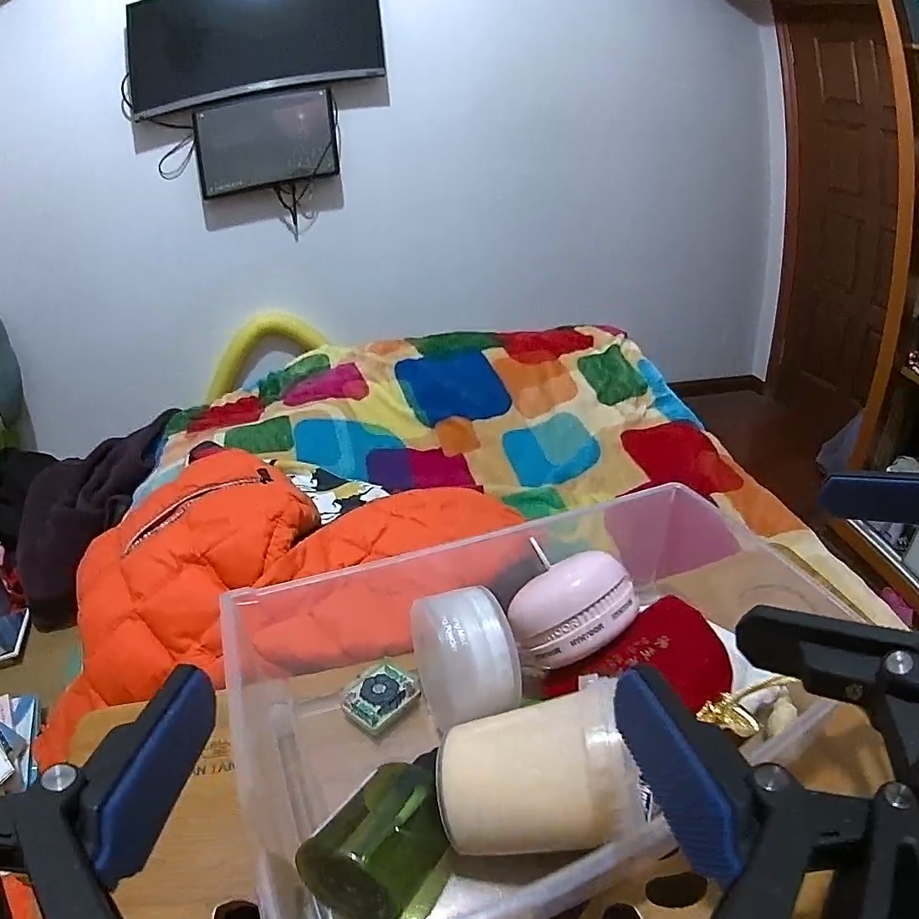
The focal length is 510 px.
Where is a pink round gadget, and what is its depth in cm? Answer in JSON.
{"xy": [572, 605], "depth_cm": 21.4}
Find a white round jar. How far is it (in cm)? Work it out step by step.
Position in the image: (466, 646)
Opposite edges: (417, 672), (515, 643)
Span in the image = sqrt((515 - 417)^2 + (672 - 643)^2) = 102 px
True span: about 4.3 cm
Depth = focal length * true span / span in the image = 510 * 4.3 / 102 = 21.5 cm
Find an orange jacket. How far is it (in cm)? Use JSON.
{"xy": [183, 563], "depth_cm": 35.1}
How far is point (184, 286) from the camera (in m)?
1.34
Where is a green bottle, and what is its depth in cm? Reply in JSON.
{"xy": [375, 857], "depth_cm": 13.5}
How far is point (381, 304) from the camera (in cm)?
156.1
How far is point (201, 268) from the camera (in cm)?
133.0
